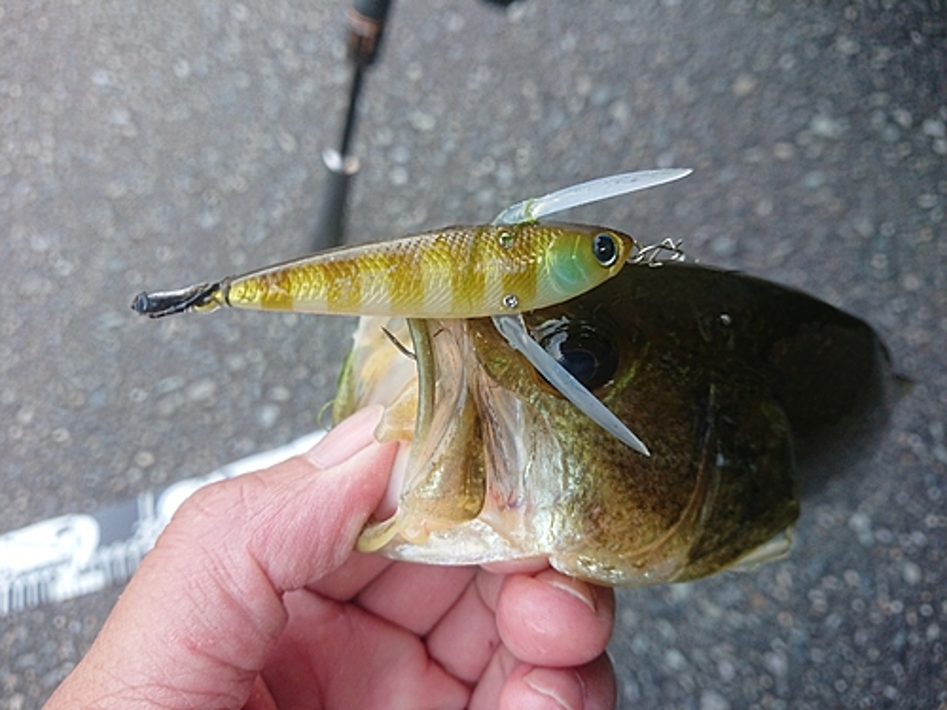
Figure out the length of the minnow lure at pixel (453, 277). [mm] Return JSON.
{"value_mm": 85}

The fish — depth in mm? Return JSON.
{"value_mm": 276}

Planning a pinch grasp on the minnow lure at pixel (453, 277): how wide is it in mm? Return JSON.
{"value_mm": 15}

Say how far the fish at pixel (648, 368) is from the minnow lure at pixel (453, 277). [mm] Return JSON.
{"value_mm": 72}

